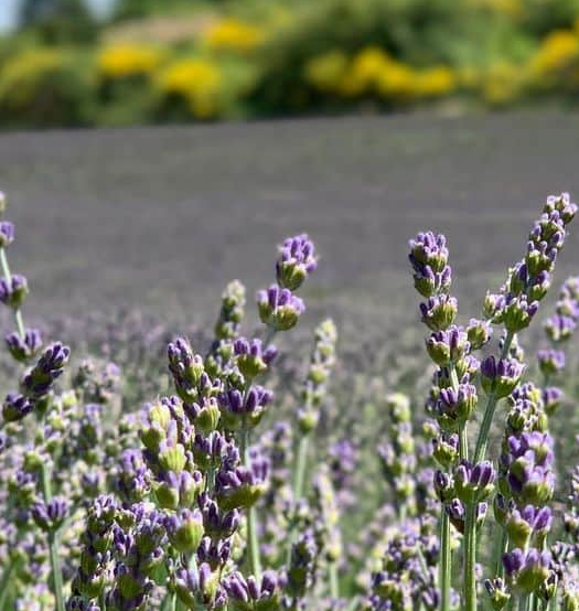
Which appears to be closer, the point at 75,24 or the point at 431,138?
the point at 431,138

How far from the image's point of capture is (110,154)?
6448 mm

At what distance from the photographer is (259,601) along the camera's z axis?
1276 millimetres

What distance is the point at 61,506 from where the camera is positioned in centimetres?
178

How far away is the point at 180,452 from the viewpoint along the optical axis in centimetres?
122

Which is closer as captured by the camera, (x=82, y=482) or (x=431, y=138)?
(x=82, y=482)

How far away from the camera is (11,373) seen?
3.70m

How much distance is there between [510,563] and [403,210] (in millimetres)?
2577

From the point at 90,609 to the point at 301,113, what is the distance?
15324 mm

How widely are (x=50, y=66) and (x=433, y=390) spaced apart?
1830 cm

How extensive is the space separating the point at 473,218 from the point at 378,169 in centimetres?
132

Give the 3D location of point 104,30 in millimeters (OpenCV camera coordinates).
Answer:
(-3035, -4503, 25225)

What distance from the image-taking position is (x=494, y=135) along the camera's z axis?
4.70 meters

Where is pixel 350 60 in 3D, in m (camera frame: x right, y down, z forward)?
(0.66, -2.67, 16.75)

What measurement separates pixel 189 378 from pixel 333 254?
247 cm

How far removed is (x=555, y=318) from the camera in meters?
2.31

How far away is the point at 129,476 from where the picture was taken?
4.98 feet

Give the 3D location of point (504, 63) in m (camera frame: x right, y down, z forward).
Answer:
(2.30, -2.59, 16.44)

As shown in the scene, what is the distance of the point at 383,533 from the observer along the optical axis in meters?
2.76

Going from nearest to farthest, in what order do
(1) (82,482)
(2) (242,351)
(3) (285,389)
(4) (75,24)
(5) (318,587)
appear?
(2) (242,351), (1) (82,482), (5) (318,587), (3) (285,389), (4) (75,24)

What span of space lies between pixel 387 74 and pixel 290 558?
1444 centimetres

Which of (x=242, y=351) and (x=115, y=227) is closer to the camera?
(x=242, y=351)

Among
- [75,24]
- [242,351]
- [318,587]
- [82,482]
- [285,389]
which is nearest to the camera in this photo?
[242,351]
